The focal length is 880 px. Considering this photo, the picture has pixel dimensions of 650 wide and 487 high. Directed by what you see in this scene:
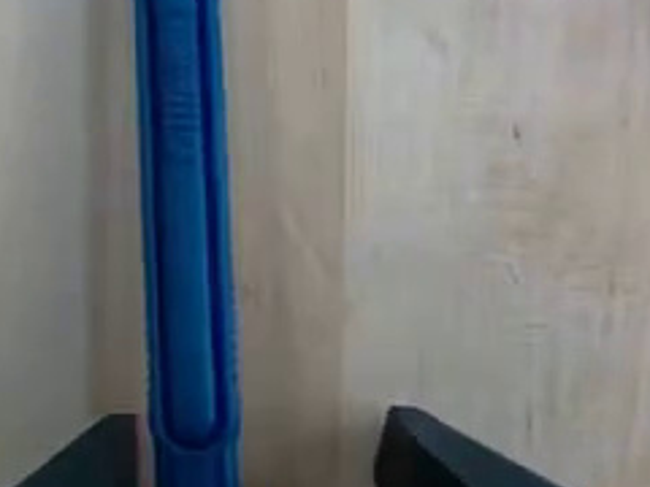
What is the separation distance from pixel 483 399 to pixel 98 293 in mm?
47

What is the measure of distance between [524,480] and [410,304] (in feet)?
0.090

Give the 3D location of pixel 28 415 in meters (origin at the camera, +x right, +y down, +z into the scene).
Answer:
(-0.035, 0.020, 0.099)

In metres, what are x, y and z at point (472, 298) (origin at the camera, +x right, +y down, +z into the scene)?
(0.017, 0.007, 0.108)

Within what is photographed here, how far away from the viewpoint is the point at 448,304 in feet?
0.352

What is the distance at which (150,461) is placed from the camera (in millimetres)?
96

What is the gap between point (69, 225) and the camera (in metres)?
0.101

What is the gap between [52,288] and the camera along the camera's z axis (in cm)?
10.0

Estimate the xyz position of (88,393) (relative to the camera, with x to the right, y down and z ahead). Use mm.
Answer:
(-27, 17, 98)

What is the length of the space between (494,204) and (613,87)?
2.0 cm

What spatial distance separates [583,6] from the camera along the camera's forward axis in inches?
4.44

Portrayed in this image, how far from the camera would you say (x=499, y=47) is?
111 millimetres

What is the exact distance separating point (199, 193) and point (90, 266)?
0.068 ft

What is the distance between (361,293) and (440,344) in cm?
1.1

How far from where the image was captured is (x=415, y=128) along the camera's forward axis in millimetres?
109

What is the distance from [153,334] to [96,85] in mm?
36

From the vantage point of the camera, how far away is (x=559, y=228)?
0.109m

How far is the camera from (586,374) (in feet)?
0.353
